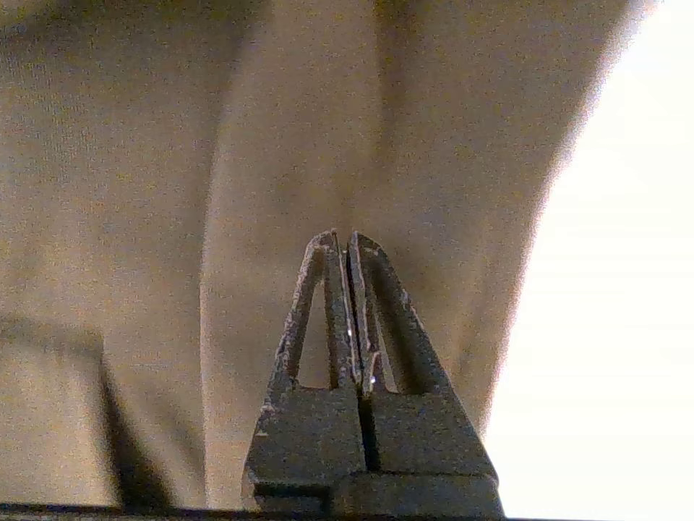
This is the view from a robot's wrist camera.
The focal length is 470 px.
Prompt: How far is it from pixel (154, 116) over to pixel (600, 154), in m? Round it.
Response: 0.14

Prompt: What's the z-distance of pixel (70, 140) from the camera, in m? Round it.
Response: 0.16

Prompt: Estimate the camera's range to pixel (502, 454). (Unit: m) Round it.
Response: 0.17

Prompt: how far away is pixel (322, 136) from the camera in this shot
(Unit: m) Round it.
Response: 0.15

Prompt: Between pixel (322, 136) and pixel (646, 93), how far is it, in m? Round it.
Response: 0.09

Prompt: what depth is pixel (646, 93) at
(Unit: m) Round it.
Response: 0.14

Prompt: Range to pixel (299, 146), in m? Round it.
Response: 0.15

